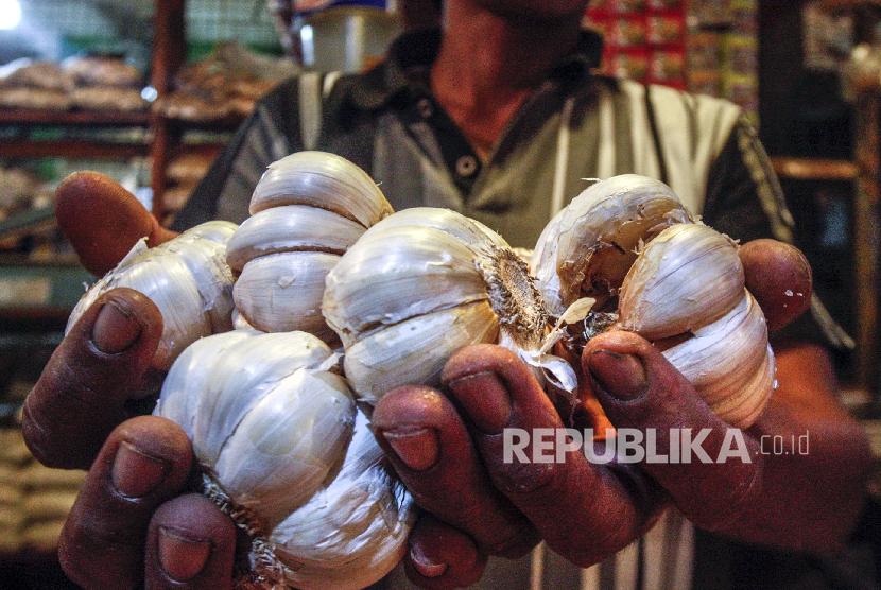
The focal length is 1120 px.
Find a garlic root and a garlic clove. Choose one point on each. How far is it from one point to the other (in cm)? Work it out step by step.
Garlic root: pixel (663, 288), depth ≈ 24.0 cm
Garlic clove: pixel (260, 417), depth ≈ 23.2 cm
Difference across the image ≈ 8.9 cm
Depth difference = 24.0 - 23.2 = 0.8 cm
Total distance = √(difference across the image² + depth difference²) = √(8.9² + 0.8²) = 8.9 cm
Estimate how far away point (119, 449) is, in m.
0.221
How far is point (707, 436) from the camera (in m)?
0.232
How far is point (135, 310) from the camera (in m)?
0.228
